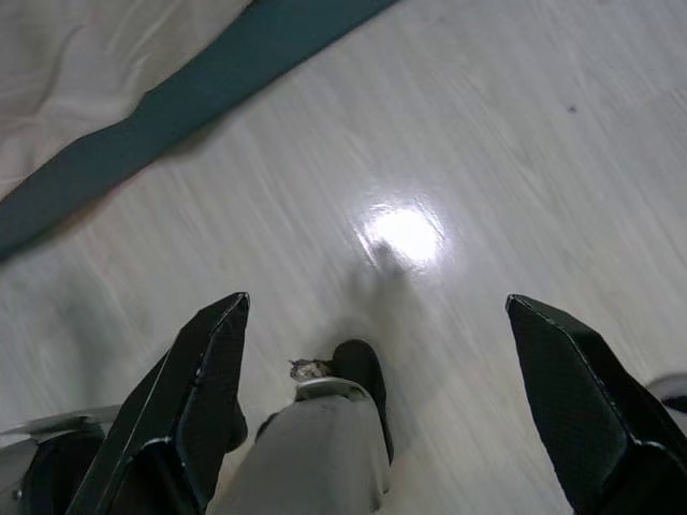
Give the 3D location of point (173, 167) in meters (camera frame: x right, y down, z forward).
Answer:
(-0.256, -0.127, 0.654)

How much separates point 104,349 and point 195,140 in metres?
0.350

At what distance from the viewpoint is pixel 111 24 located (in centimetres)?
34.7

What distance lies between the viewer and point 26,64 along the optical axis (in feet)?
1.154

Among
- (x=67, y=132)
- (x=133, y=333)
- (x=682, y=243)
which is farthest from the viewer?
(x=133, y=333)

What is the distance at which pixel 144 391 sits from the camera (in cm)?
7.5

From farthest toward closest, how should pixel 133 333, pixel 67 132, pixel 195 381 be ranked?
pixel 133 333 → pixel 67 132 → pixel 195 381

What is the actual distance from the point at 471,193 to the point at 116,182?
0.523m

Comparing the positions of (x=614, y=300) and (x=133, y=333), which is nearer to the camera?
(x=614, y=300)

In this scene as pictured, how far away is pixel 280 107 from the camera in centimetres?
63.9

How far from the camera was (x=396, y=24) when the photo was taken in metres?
0.623

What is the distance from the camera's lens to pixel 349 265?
0.626 meters

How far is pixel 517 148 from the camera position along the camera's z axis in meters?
0.604

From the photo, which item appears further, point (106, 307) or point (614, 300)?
point (106, 307)

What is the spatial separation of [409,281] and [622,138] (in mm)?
348

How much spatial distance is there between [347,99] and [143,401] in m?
0.611

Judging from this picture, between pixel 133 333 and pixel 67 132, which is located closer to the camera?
pixel 67 132

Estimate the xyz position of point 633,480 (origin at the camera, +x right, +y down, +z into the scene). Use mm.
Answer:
(45, 35, 67)

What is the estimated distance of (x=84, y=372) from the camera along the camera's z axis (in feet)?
2.199

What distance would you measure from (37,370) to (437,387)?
0.617 metres

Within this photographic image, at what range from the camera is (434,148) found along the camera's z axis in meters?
0.617

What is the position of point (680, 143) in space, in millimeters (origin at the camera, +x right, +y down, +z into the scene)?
(451, -146, 578)

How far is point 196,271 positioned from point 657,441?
2.109 ft
